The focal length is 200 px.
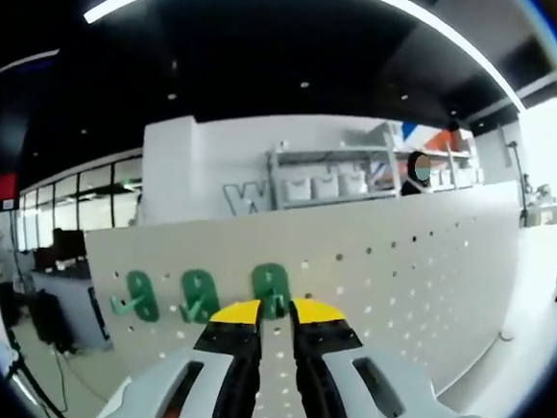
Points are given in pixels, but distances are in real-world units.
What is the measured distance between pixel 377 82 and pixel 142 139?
139.35 inches

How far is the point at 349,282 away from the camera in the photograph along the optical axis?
0.14 m

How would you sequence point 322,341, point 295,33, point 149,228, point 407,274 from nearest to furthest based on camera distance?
point 322,341
point 149,228
point 407,274
point 295,33

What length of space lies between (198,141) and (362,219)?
108.79 inches

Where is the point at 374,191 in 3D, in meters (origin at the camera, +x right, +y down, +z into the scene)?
(1.228, -0.217, 2.420)

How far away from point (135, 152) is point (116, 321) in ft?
12.17

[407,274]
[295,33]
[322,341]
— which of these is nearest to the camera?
[322,341]

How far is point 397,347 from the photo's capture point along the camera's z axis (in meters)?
0.15

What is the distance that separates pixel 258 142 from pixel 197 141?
83.5cm

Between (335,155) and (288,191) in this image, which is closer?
(288,191)

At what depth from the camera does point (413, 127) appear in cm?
299.3

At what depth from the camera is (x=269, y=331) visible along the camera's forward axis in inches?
5.31

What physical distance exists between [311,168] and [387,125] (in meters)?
1.25

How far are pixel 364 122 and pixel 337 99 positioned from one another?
28.23 inches

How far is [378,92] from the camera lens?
2.25 m

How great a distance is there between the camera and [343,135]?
2776 mm

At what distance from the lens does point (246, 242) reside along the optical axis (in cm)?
13.6

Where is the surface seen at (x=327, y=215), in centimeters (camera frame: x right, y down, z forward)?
(3.5, 0.5, 14.4)

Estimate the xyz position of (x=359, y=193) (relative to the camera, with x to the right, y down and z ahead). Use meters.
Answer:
(0.912, -0.169, 2.167)

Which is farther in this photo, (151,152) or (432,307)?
(151,152)

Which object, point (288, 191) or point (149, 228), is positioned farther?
point (288, 191)

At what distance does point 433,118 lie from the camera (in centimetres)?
277.7

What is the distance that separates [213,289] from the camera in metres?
0.13
